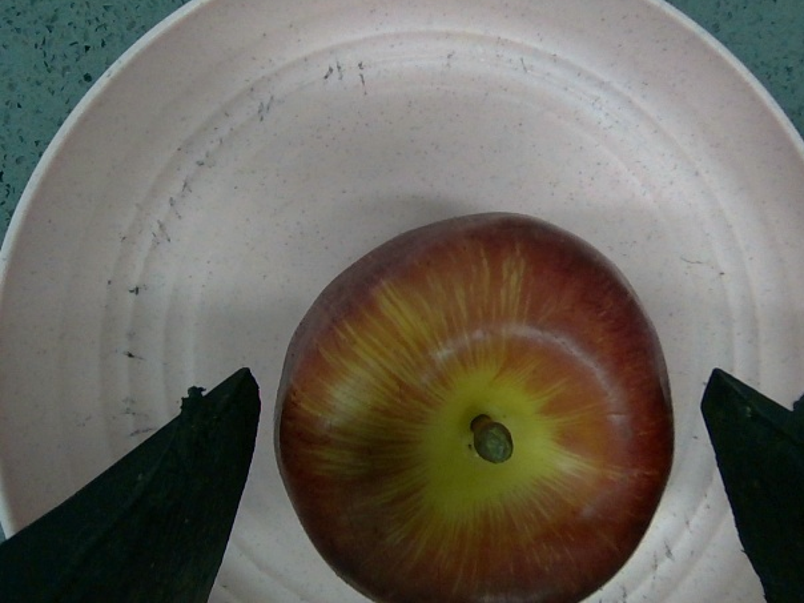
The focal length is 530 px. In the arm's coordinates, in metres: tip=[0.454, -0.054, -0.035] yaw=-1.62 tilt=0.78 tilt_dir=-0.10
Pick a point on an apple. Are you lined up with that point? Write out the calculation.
Apple: at (474, 417)
Spot straight below the gripper: (478, 388)
Error right in the picture ≈ -0.004 m
Error up in the picture ≈ -0.006 m
Picture right, in the arm's axes = (cos(yaw), sin(yaw)) = (cos(-1.62), sin(-1.62)) = (-0.049, -0.999)
Picture up, in the arm's axes = (-sin(yaw), cos(yaw)) = (0.999, -0.049)
Move = error right × picture right + error up × picture up = -0.004 × (-0.049, -0.999) + (-0.006) × (0.999, -0.049) = (-0.006, 0.004) m
New position = tip + move = (0.454, -0.054) + (-0.006, 0.004) = (0.448, -0.050) m
Distance to move = √((-0.006)² + 0.004²) = 0.007 m
Lined up (within 0.02 m)? 0.007 < 0.02, so yes
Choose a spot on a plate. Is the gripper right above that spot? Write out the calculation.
Plate: at (400, 111)
Spot straight below the gripper: (478, 388)
Error right in the picture ≈ -0.017 m
Error up in the picture ≈ 0.083 m
Picture right, in the arm's axes = (cos(yaw), sin(yaw)) = (cos(-1.62), sin(-1.62)) = (-0.049, -0.999)
Picture up, in the arm's axes = (-sin(yaw), cos(yaw)) = (0.999, -0.049)
Move = error right × picture right + error up × picture up = -0.017 × (-0.049, -0.999) + 0.083 × (0.999, -0.049) = (0.084, 0.013) m
New position = tip + move = (0.454, -0.054) + (0.084, 0.013) = (0.538, -0.041) m
Distance to move = √(0.084² + 0.013²) = 0.085 m
Lined up (within 0.02 m)? 0.085 ≥ 0.02, so no
